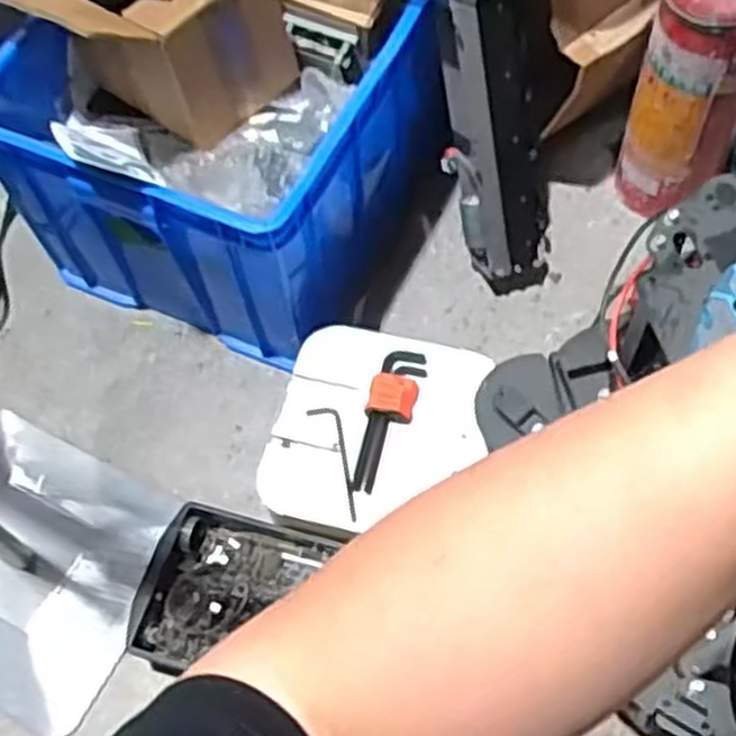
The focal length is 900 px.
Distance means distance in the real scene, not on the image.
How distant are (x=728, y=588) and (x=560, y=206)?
1.04 metres

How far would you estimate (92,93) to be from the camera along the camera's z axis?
1.19 m

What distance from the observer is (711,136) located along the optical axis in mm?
1094

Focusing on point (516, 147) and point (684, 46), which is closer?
point (684, 46)

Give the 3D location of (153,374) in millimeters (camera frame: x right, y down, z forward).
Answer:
(-279, 10, 1178)

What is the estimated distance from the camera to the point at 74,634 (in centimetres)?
101.4

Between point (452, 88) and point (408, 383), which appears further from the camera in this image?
point (452, 88)

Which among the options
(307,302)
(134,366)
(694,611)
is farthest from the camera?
(134,366)

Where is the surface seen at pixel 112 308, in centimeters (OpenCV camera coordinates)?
(-34.5, -7.9, 122.9)

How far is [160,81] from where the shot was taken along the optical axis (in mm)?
1030

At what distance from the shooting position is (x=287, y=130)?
102.9cm

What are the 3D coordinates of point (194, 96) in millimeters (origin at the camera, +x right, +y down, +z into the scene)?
(-191, -300, 1012)

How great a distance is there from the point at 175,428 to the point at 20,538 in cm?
22.0

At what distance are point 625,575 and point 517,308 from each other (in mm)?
947

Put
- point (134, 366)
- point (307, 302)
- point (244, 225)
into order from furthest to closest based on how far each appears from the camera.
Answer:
point (134, 366), point (307, 302), point (244, 225)

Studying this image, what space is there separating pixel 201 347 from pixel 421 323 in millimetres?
290

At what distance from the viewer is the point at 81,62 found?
3.771 feet

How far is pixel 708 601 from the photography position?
26.4 centimetres

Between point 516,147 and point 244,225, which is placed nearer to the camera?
point 244,225

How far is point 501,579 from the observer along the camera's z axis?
261mm

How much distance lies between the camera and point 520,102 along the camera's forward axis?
1081mm

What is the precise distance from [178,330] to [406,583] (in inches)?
38.11

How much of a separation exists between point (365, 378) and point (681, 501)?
78.5cm
